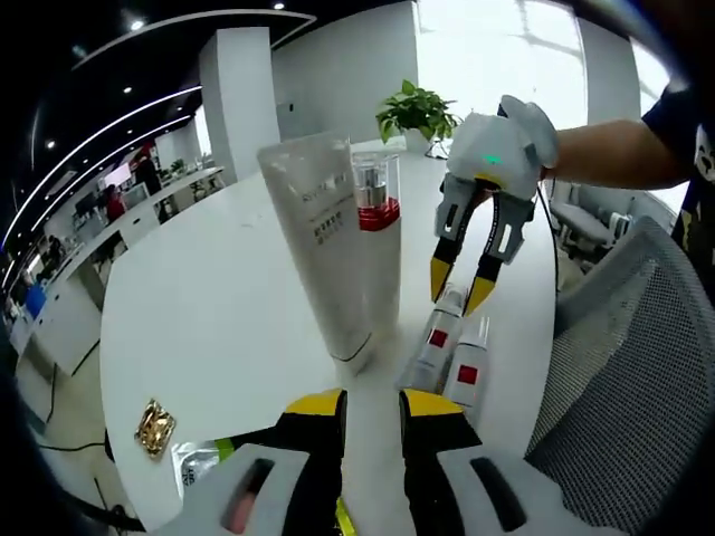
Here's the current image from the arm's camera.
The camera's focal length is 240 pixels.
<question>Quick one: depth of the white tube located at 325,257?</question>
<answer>about 4.8 in</answer>
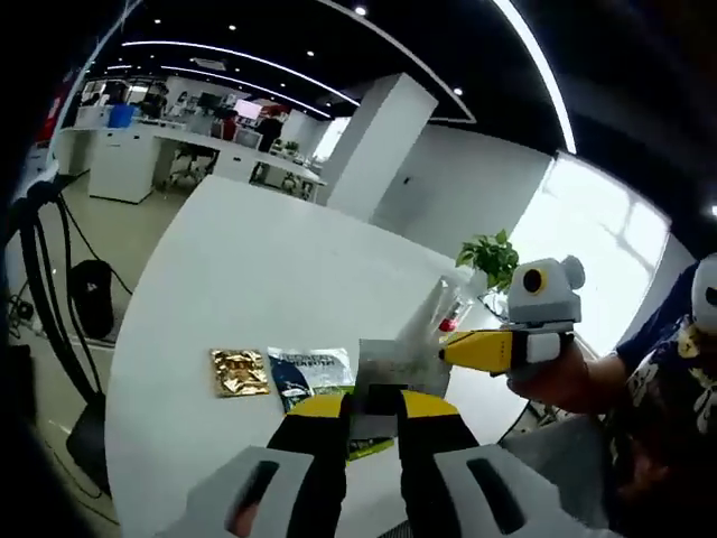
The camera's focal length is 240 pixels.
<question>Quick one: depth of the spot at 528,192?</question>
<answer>about 84.6 in</answer>
